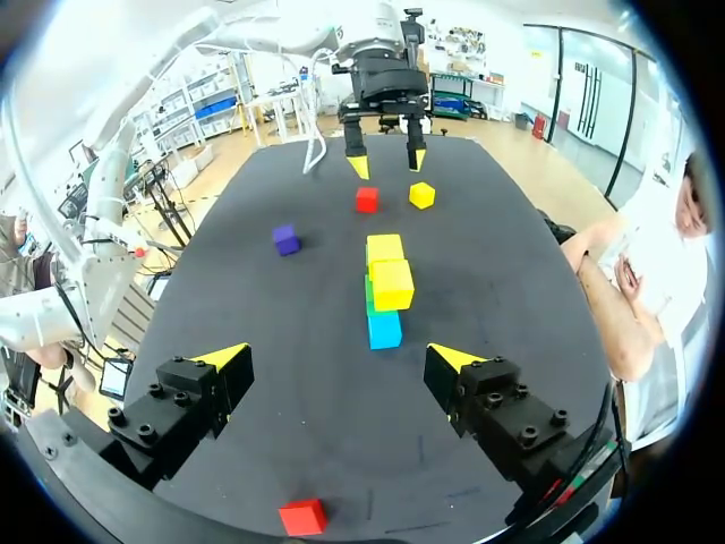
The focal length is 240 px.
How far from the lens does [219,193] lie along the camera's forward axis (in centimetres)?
207.6

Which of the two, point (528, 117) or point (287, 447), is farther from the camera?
point (528, 117)

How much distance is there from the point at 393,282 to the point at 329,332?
0.359 feet

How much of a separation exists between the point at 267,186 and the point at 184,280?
0.265 metres

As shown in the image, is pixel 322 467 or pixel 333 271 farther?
pixel 333 271

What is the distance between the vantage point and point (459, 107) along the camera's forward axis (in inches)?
125.76

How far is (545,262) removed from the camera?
28.0 centimetres

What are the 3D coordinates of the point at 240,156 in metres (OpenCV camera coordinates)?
(-1.354, -1.361, 2.632)

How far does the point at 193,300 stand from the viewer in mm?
296

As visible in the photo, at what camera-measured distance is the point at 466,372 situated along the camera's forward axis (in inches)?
2.69

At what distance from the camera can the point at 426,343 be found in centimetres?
23.3

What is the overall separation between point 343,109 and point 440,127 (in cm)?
336.8

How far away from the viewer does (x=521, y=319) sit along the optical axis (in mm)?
232

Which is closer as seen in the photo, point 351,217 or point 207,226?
point 351,217

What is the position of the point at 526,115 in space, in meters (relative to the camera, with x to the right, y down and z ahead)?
(3.428, -2.842, 2.927)

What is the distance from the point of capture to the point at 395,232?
347 millimetres

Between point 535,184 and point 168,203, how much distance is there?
3187 millimetres
